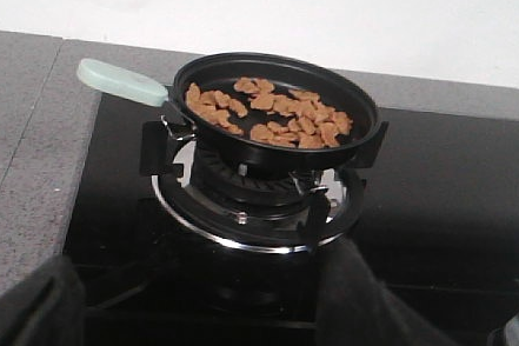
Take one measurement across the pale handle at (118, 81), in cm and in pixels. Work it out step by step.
Actual size ≈ 6.2 cm
Edge pixels: (77, 68), (166, 98)
Size in pixels = √((166 - 77)² + (98 - 68)²) = 94 px
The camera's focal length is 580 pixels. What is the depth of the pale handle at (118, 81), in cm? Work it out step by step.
Distance from the camera = focal length · actual size / size in pixels = 580 · 6.2 / 94 = 38.3 cm
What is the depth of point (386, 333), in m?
0.093
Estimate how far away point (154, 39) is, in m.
0.708
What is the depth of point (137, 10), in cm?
68.6
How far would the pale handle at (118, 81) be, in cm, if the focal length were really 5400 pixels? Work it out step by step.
Distance from the camera = focal length · actual size / size in pixels = 5400 · 6.2 / 94 = 356.2 cm
